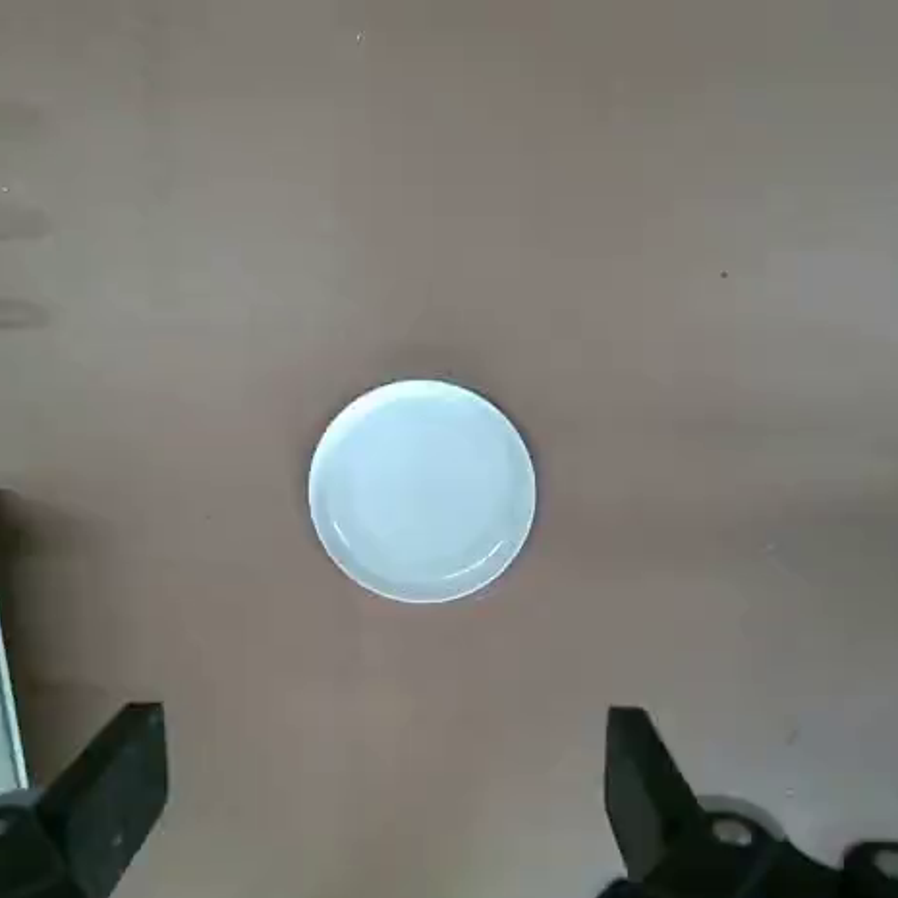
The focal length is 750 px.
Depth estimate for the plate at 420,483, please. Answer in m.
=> 0.621 m.
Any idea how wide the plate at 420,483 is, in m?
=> 0.184 m.
